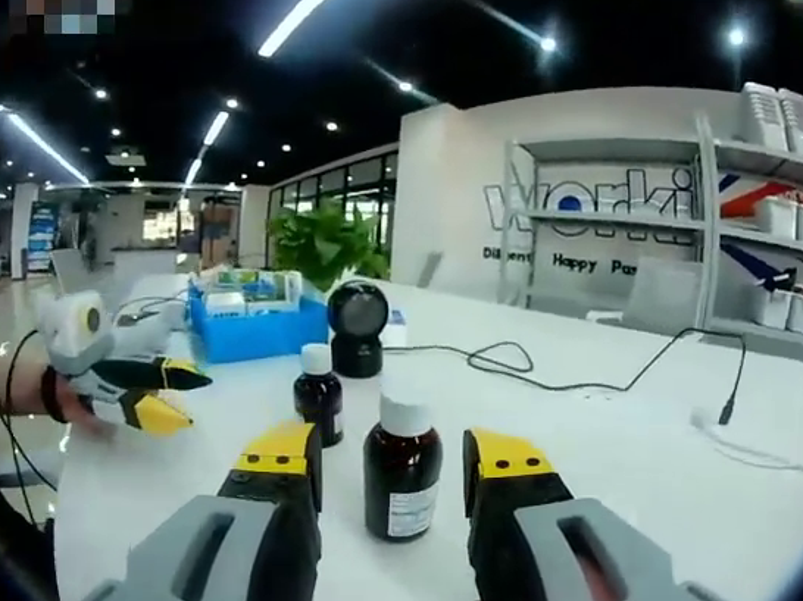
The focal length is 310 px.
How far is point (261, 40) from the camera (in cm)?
196.7
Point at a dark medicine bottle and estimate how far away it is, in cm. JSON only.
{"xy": [405, 444], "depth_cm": 15.1}
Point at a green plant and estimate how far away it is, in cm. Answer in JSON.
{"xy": [319, 243], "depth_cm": 75.2}
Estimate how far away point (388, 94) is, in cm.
313.5
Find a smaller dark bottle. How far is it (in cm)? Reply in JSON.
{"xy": [319, 400], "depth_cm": 26.1}
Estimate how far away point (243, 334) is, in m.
0.44
